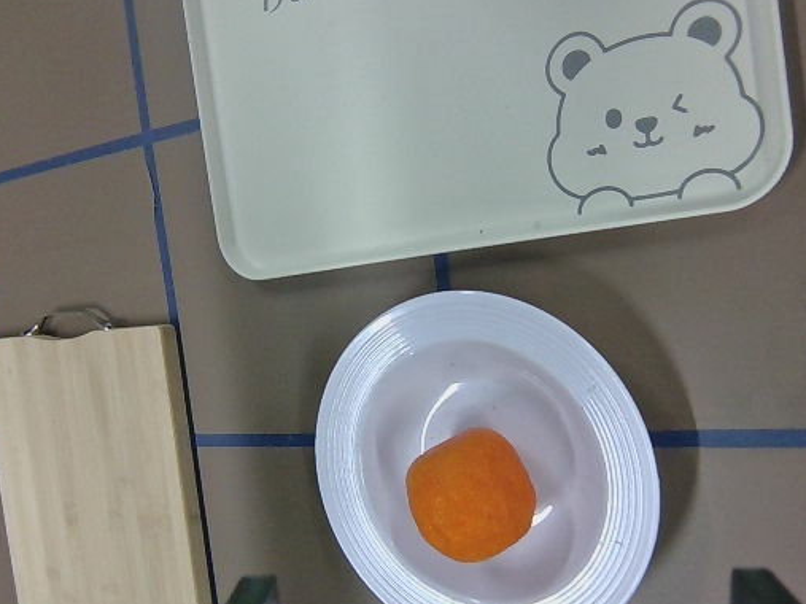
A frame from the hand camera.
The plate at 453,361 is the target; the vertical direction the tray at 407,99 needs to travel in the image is down.
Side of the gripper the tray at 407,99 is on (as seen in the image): left
